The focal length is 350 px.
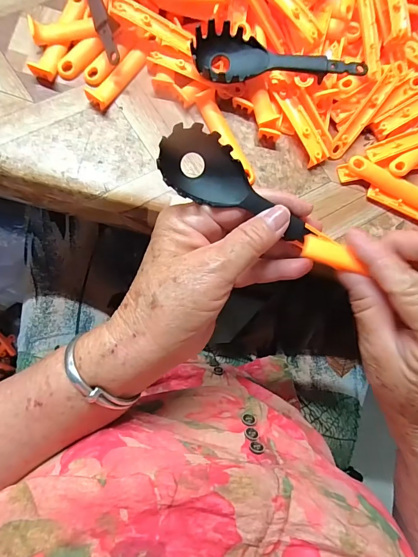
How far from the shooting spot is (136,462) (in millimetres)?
204

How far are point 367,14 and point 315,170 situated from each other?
0.12 meters

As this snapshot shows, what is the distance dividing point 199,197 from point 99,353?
0.10 m

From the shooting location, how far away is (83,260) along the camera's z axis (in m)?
0.40

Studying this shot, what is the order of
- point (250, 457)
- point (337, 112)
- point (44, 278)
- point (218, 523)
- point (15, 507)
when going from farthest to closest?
point (44, 278) > point (337, 112) > point (250, 457) > point (218, 523) > point (15, 507)

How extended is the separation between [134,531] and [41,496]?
0.05 metres

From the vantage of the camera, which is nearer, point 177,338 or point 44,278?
point 177,338

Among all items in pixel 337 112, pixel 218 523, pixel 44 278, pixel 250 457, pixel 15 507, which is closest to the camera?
pixel 15 507

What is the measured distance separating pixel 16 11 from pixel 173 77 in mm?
125

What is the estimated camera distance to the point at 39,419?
0.20m

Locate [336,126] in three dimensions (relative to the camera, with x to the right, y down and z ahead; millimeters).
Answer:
(101, -122, 277)

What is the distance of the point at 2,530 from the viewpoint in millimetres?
158

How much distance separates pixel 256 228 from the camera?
198 mm

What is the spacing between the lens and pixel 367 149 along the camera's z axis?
0.28 meters

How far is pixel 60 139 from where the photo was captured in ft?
0.83

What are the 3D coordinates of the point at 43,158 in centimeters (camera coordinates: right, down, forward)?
(-12.0, -8.7, 25.1)

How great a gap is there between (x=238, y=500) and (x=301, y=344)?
0.26 metres

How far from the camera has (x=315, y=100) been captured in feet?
0.86

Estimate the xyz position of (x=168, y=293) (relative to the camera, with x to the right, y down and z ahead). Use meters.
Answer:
(-0.021, 0.008, 0.184)

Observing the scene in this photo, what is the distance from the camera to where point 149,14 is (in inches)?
9.85

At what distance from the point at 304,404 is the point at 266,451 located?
14.8 cm

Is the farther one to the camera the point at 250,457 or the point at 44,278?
the point at 44,278

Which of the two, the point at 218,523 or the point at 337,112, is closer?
the point at 218,523
